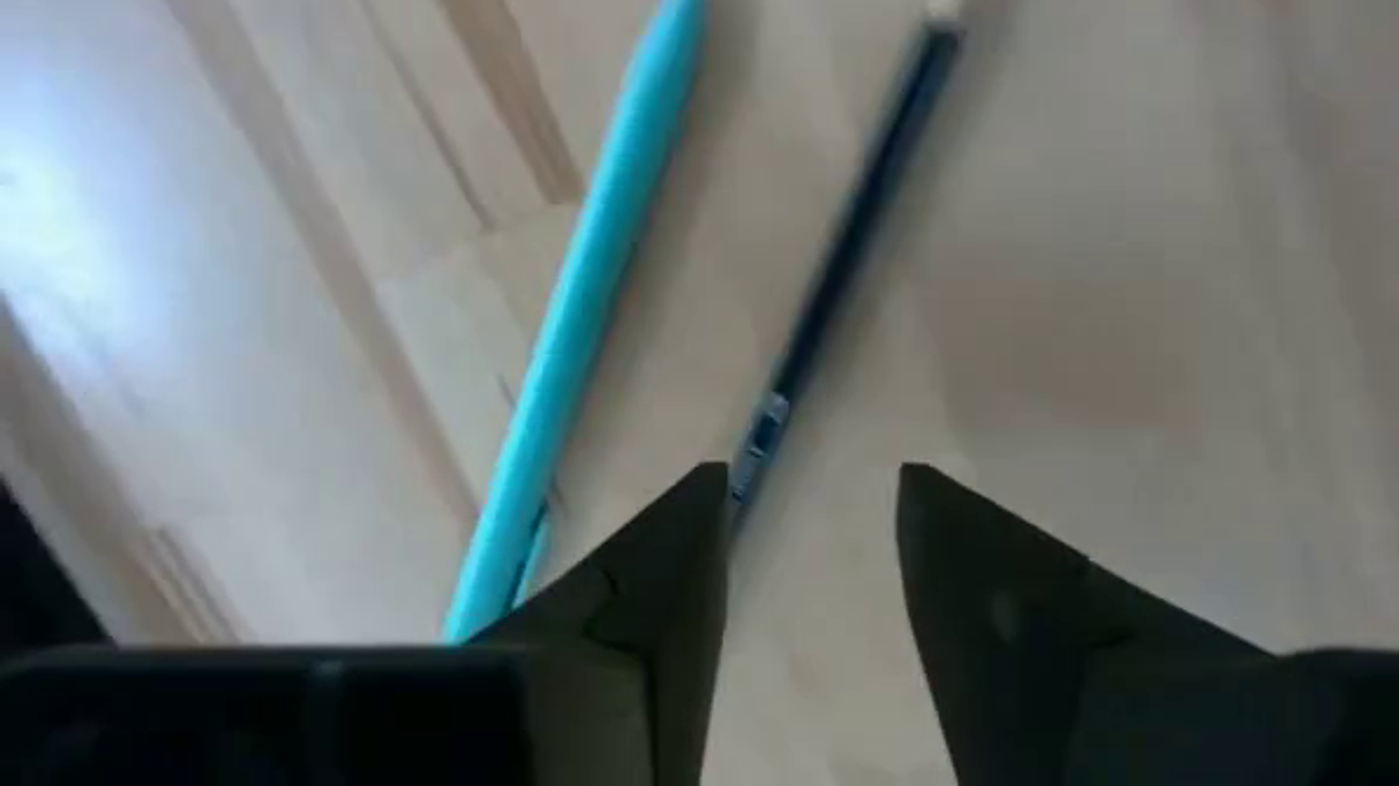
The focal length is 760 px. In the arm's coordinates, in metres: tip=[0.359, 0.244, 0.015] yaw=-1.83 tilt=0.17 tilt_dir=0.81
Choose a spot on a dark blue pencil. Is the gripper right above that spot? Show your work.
Dark blue pencil: at (935, 50)
Spot straight below the gripper: (835, 444)
Gap right in the image: about 0.013 m
Gap up in the image: about 0.063 m
Image right, in the arm's axes = (cos(yaw), sin(yaw)) = (cos(-1.83), sin(-1.83)) = (-0.256, -0.967)
Image up, in the arm's axes = (-sin(yaw), cos(yaw)) = (0.967, -0.256)
Move = gap right * image right + gap up * image up = 0.013 * (-0.256, -0.967) + 0.063 * (0.967, -0.256) = (0.058, -0.029) m
Target = tip + move = (0.359, 0.244) + (0.058, -0.029) = (0.417, 0.215) m
Distance to move = sqrt(0.058^2 + (-0.029)^2) = 0.065 m
Lined up (within 0.02 m)? 0.065 >= 0.02, so no
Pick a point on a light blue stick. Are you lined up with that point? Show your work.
Light blue stick: at (660, 73)
Spot straight below the gripper: (835, 444)
Gap right in the image: about -0.027 m
Gap up in the image: about 0.060 m
Image right, in the arm's axes = (cos(yaw), sin(yaw)) = (cos(-1.83), sin(-1.83)) = (-0.256, -0.967)
Image up, in the arm's axes = (-sin(yaw), cos(yaw)) = (0.967, -0.256)
Move = gap right * image right + gap up * image up = -0.027 * (-0.256, -0.967) + 0.060 * (0.967, -0.256) = (0.065, 0.011) m
Target = tip + move = (0.359, 0.244) + (0.065, 0.011) = (0.424, 0.255) m
Distance to move = sqrt(0.065^2 + 0.011^2) = 0.066 m
Lined up (within 0.02 m)? 0.066 >= 0.02, so no
